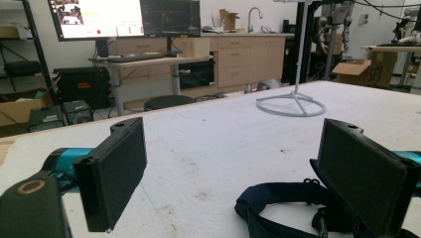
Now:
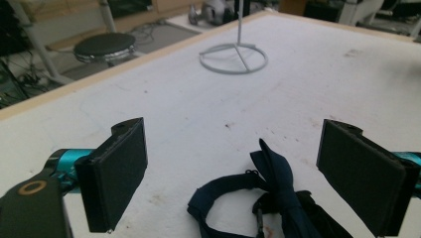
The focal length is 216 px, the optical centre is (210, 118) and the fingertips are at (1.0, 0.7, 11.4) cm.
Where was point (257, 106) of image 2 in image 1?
[315, 140]
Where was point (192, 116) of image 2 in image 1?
[246, 140]
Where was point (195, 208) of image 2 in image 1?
[244, 202]
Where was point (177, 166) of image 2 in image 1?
[227, 173]
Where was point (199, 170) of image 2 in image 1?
[250, 180]
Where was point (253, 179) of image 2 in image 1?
[314, 191]
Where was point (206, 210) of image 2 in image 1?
[257, 209]
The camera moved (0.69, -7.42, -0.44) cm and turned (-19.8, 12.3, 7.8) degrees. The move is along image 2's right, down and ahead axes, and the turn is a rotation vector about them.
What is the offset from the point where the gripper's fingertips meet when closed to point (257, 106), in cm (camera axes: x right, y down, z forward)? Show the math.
Match in image 1: (315, 140)
Lens distortion: small
With the camera's turn undone = (315, 140) rotated by (19.8, -12.3, -7.8) degrees = (262, 54)
Parallax in y = 54 - 106 = -52 px
Pixels from centre = 54 - 118 = -64 px
Depth = (focal length × move down - pixels from centre × move ahead) / parallax = (216 × (-7.42) - (-64) × (-0.44)) / (-52) = (-1602.72 - 28.16) / (-52) = -1630.88 / (-52) = 31.4 cm
Right of the camera = (x - centre x) × depth / focal length = (257 - 210) × 31.4 / 216 = 6.8 cm
Down from the camera = (y - centre y) × depth / focal length = (106 - 118) × 31.4 / 216 = -1.7 cm
From the fingertips = (right, down, depth) - fingertips = (6.8, -1.7, 31.4) - (1.0, 0.7, 11.4) = (5.8, -2.4, 20.0) cm
Is that point where the fingertips would close? no
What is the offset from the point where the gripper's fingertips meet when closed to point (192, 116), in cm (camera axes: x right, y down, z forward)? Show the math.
Match in image 1: (246, 140)
Lens distortion: small
With the camera's turn undone = (246, 140) rotated by (19.8, -12.3, -7.8) degrees = (197, 62)
Parallax in y = 62 - 116 = -54 px
Pixels from centre = 62 - 118 = -56 px
Depth = (focal length × move down - pixels from centre × move ahead) / parallax = (216 × (-7.42) - (-56) × (-0.44)) / (-54) = (-1602.72 - 24.64) / (-54) = -1627.36 / (-54) = 30.1 cm
Right of the camera = (x - centre x) × depth / focal length = (192 - 210) × 30.1 / 216 = -2.5 cm
Down from the camera = (y - centre y) × depth / focal length = (116 - 118) × 30.1 / 216 = -0.3 cm
From the fingertips = (right, down, depth) - fingertips = (-2.5, -0.3, 30.1) - (1.0, 0.7, 11.4) = (-3.5, -1.0, 18.7) cm
Is that point where the fingertips would close? no
